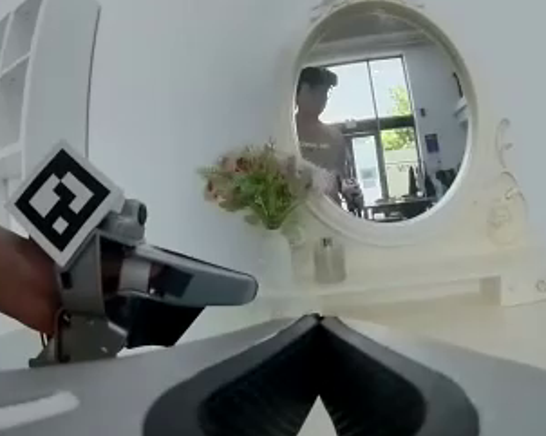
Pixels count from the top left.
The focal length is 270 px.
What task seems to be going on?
Possibly handling items on a vanity table
Please tell me the depth of the small container at (329, 259) as seen from the camera.
22.5 inches
Work out how far pixel (84, 250) is from the camera's viewpoint.
6.6 inches
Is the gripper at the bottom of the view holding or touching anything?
No, its dark jaws don't appear to be holding or touching anything.
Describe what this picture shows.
A wide-angle gripper view shows a pale vanity with an oval mirror reflecting a person and a bright window, a vase of flowers, a small bottle or jar, and another gripper with a black-and-white square marker on the left.
